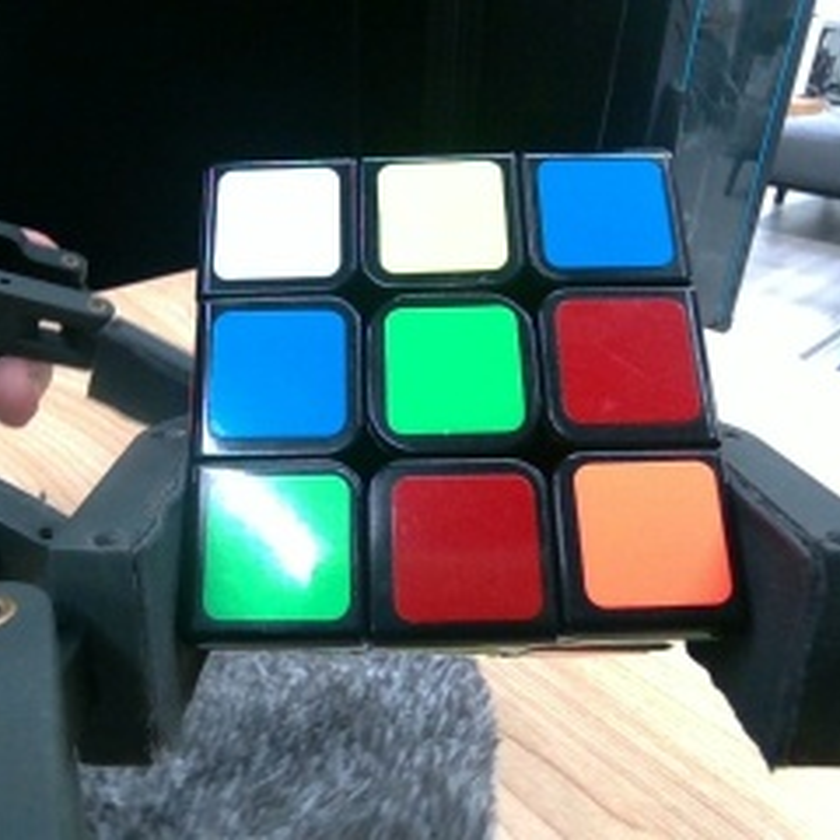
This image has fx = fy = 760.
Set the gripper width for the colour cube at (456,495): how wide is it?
It measures about 5.8 centimeters.
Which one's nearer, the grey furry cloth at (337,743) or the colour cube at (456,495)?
That would be the colour cube.
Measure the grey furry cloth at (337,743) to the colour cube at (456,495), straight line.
I'd say 11.0 centimeters.
